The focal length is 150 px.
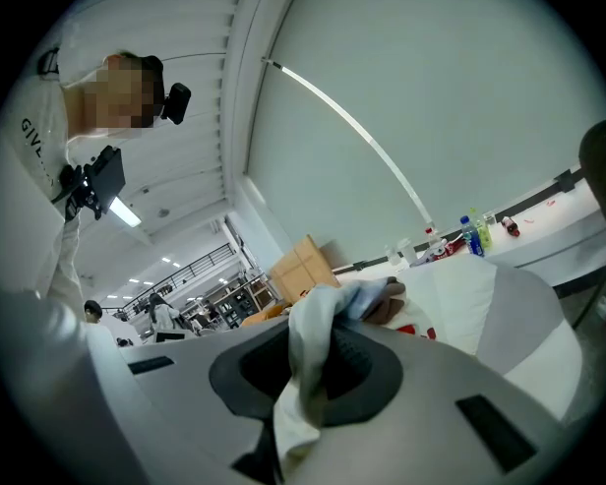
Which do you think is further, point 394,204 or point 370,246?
point 370,246

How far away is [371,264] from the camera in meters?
1.418

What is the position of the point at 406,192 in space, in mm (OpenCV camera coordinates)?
(662, -320, 799)

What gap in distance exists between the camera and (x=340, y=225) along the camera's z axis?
1.407 metres

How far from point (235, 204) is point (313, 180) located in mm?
2465

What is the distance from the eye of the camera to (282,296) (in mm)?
3397

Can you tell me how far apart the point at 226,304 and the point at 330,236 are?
324.5cm

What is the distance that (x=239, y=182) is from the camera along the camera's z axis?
245.5 centimetres

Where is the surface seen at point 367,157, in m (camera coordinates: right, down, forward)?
(0.442, -0.584, 0.885)

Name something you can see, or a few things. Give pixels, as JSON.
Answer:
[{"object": "cloth", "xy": [307, 367]}]

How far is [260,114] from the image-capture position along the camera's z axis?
1444 millimetres

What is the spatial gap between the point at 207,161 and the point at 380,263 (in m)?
2.955

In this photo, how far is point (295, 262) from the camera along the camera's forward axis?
78.74 inches

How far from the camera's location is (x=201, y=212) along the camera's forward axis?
301.7 centimetres

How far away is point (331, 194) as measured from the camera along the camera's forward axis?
1.305 meters

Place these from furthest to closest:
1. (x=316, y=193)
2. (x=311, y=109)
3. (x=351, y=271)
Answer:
(x=351, y=271) > (x=316, y=193) > (x=311, y=109)

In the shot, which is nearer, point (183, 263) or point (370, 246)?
point (370, 246)

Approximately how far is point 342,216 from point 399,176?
2.038 ft
